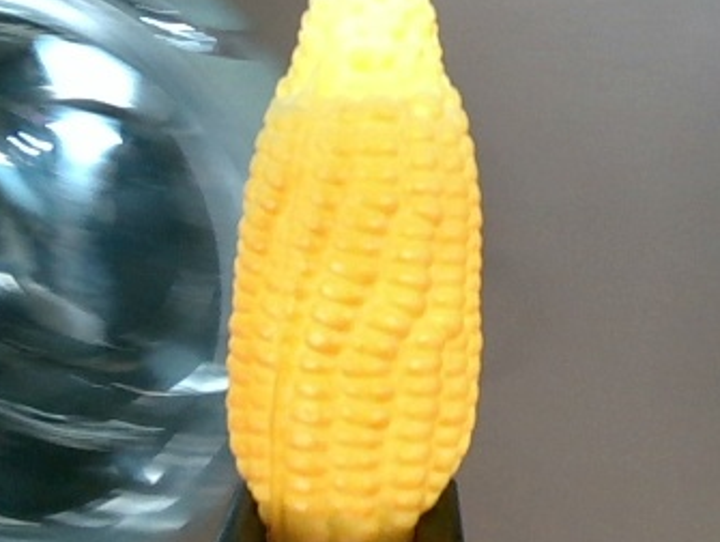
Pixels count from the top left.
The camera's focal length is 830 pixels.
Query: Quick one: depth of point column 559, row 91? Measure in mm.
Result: 384 millimeters
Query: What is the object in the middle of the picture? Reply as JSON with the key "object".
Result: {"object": "ear of corn"}
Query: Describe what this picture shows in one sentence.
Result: A yellow ear of corn is seen close up between dark gripper tips, with a shiny, rounded, glassy or metallic object to the left and a plain greyish-brown surface to the right.
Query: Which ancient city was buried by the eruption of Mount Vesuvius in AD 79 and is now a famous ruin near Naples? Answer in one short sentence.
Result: The city was Pompeii.
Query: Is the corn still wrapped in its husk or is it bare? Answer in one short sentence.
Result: It is bare, with its kernels exposed.
